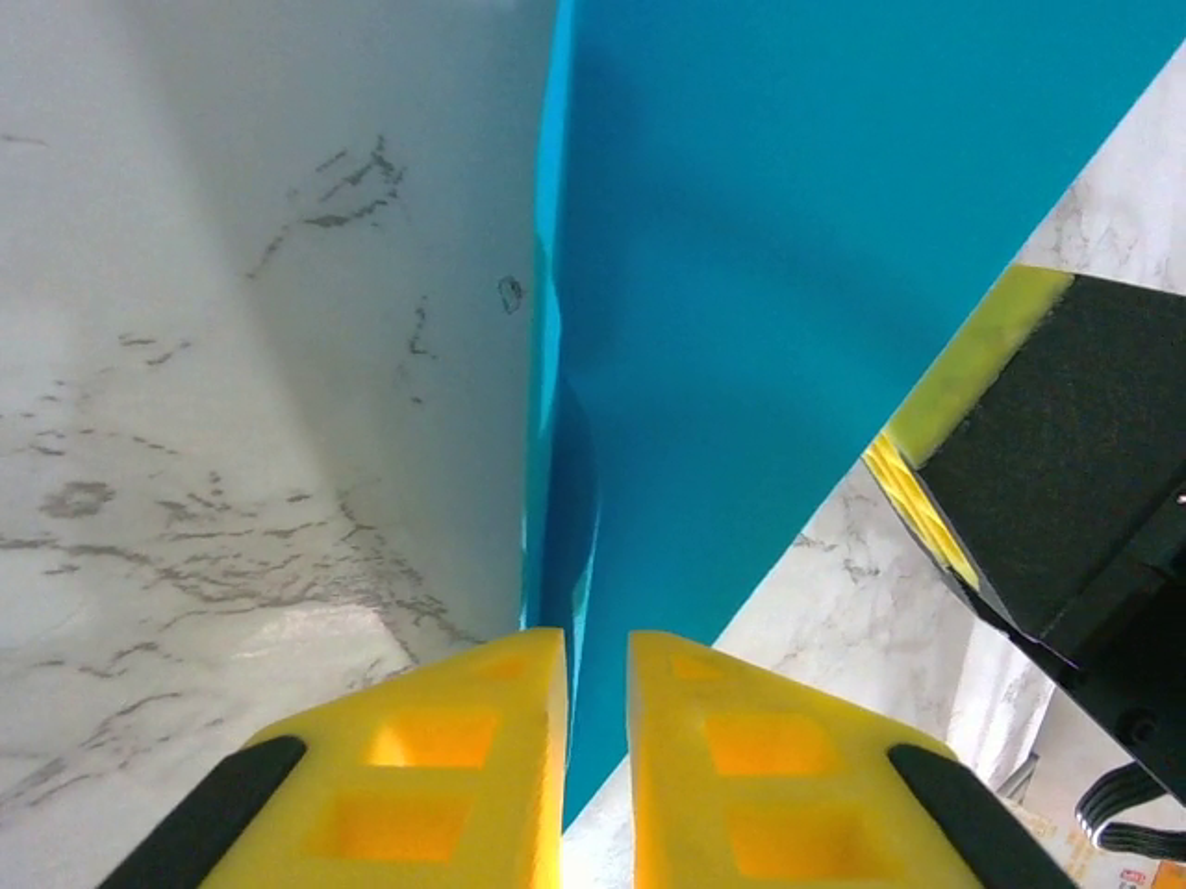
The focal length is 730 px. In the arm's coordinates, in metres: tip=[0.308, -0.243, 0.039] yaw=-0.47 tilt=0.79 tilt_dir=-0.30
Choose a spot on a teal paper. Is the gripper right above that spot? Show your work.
Teal paper: pixel (788, 186)
Where the gripper would land: (471, 580)
Offset right in the picture ~ 0.039 m
Offset up in the picture ~ 0.059 m
Picture right, in the arm's axes = (cos(yaw), sin(yaw)) = (cos(-0.47), sin(-0.47)) = (0.892, -0.453)
Picture up, in the arm's axes = (-sin(yaw), cos(yaw)) = (0.453, 0.892)
Move = offset right * picture right + offset up * picture up = 0.039 * (0.892, -0.453) + 0.059 * (0.453, 0.892) = (0.062, 0.035) m
Target = tip + move = (0.308, -0.243) + (0.062, 0.035) = (0.370, -0.208) m
Distance to move = sqrt(0.062**2 + 0.035**2) = 0.071 m
Lined up (within 0.02 m)? 0.071 >= 0.02, so no
